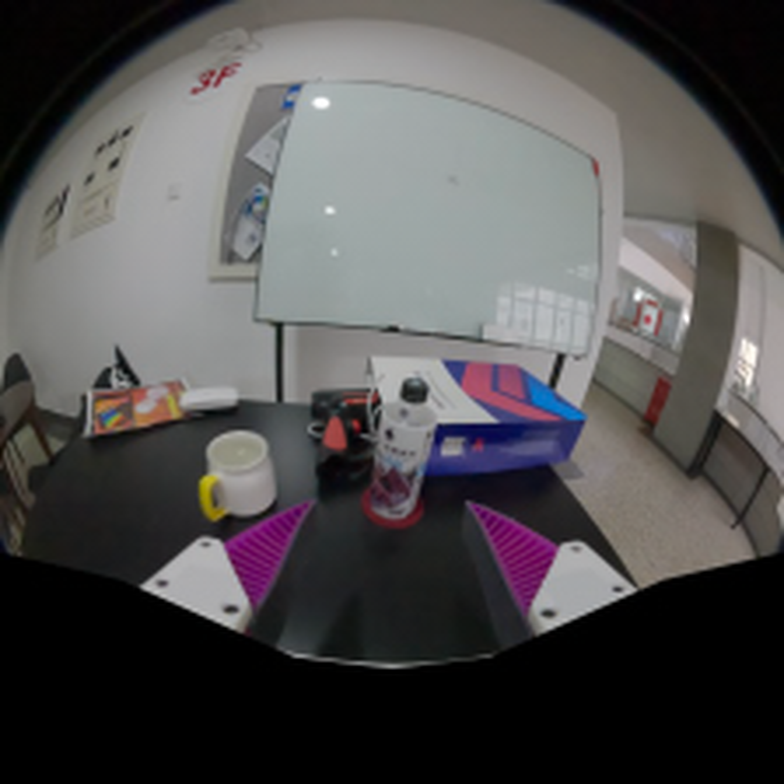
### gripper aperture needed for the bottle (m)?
roughly 0.056 m

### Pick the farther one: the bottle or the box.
the box

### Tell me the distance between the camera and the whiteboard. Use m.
About 0.785 m.

